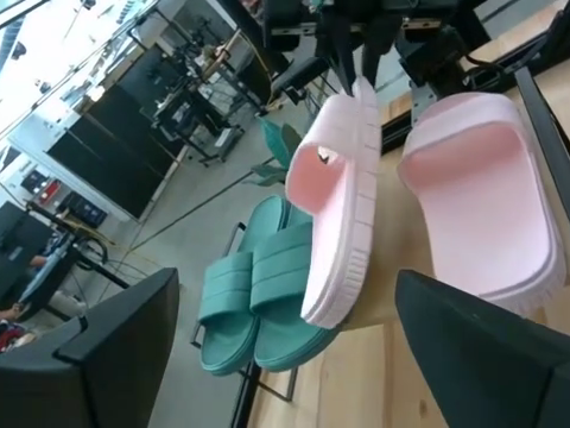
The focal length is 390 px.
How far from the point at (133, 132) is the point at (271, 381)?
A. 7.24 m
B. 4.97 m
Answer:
B
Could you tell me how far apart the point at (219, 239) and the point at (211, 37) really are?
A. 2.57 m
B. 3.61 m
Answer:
A
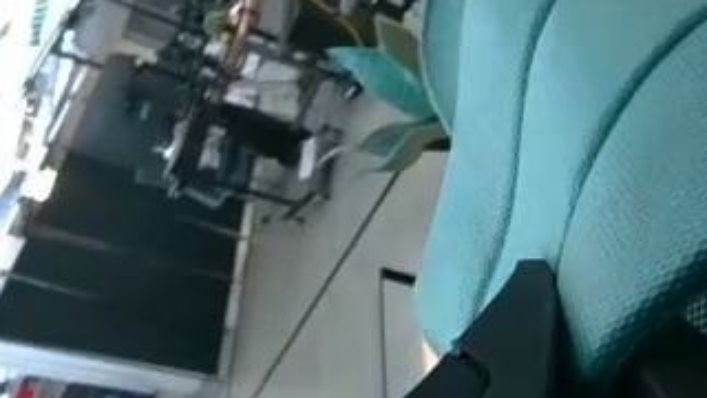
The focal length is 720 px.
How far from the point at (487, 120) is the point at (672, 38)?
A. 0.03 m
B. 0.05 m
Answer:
B
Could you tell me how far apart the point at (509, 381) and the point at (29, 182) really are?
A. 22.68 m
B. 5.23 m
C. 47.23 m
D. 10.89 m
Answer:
B
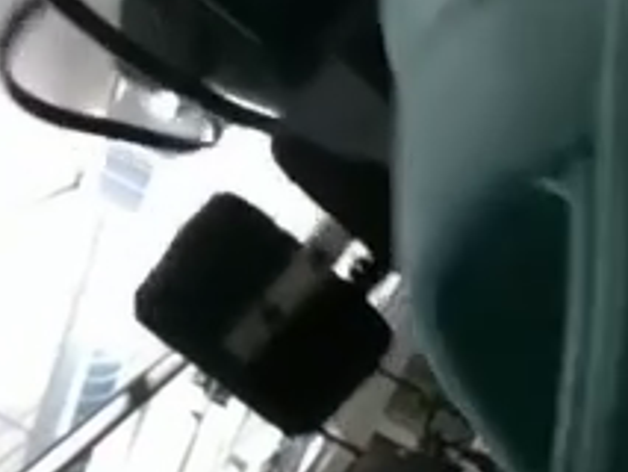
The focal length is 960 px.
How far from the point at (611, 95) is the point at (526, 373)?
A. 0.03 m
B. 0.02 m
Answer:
A
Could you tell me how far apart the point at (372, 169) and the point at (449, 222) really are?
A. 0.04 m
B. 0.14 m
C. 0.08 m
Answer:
B
